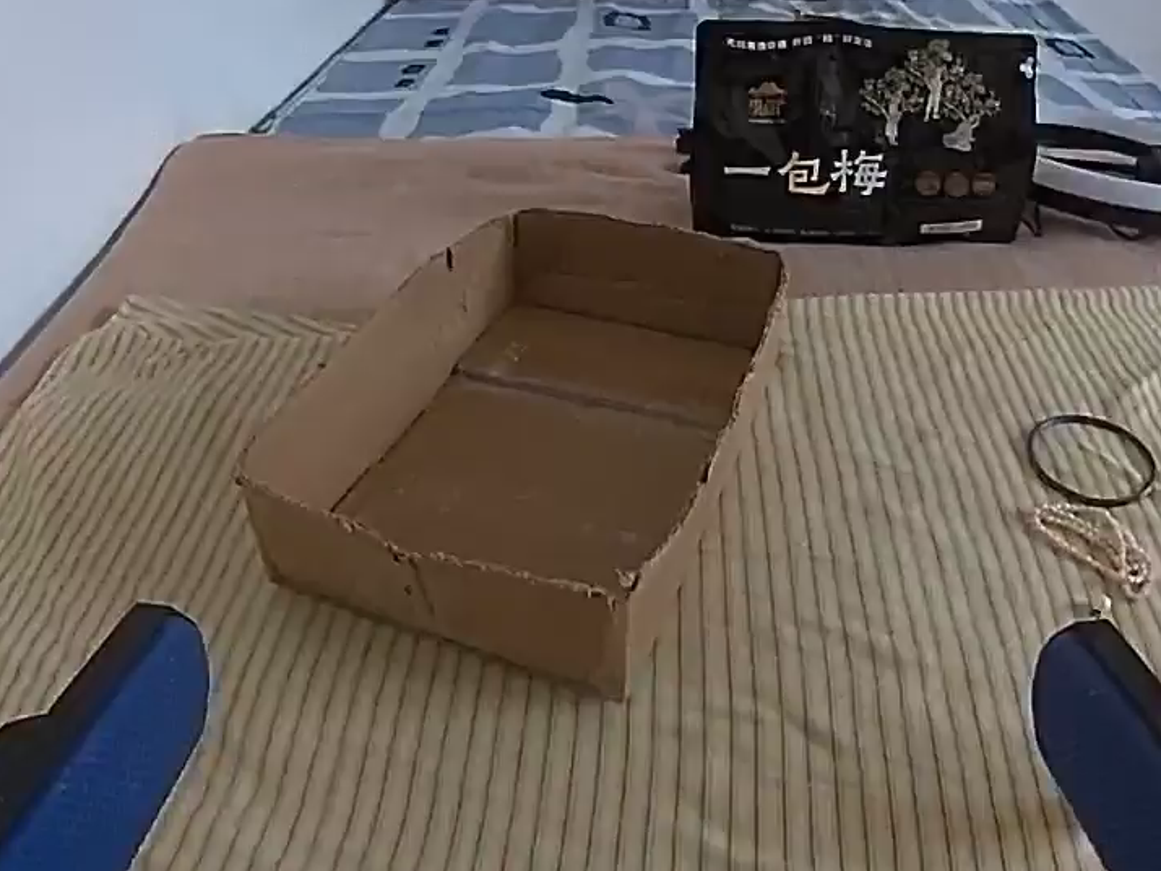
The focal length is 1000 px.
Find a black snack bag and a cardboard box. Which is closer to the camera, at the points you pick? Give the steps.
Black snack bag: pixel (827, 129), depth ≈ 63.9 cm
Cardboard box: pixel (502, 465), depth ≈ 46.4 cm
Compare the depths: 46.4 < 63.9
Closer to the camera: cardboard box
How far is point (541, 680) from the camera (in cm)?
36.5
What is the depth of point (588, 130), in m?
0.864
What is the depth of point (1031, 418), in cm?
49.5
